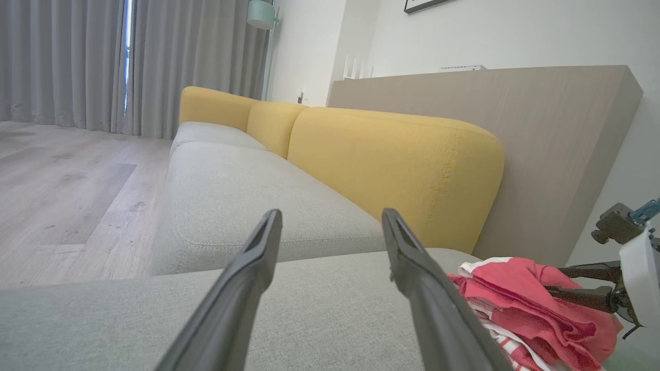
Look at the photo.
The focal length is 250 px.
Next: pixel (427, 274) or pixel (347, 144), which is closer to the camera?
Pixel (427, 274) is closer.
Determine the distance from pixel (391, 355) to pixel (337, 324).
Estimated: 5.9 cm.
I'd like the distance from the camera to pixel (274, 41).
Around 297.1 cm.
Estimate the depth separation of pixel (110, 23) relative to pixel (391, 355).
Approximately 219.9 cm.
